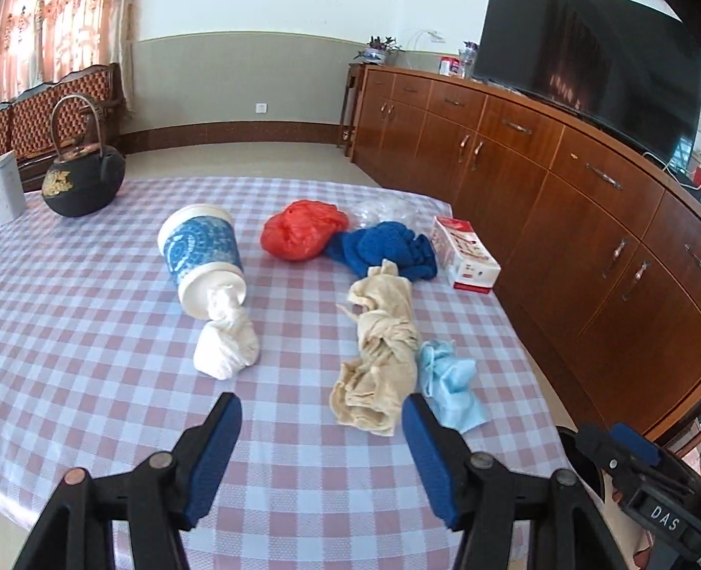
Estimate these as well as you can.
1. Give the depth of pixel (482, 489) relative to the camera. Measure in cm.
6.2 cm
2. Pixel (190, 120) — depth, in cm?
205.2 cm
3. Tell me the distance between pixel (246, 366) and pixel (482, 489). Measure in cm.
18.2 cm
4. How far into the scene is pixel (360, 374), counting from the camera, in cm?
20.3 cm
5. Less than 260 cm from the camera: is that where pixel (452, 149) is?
yes
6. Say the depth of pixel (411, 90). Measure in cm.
143.4 cm
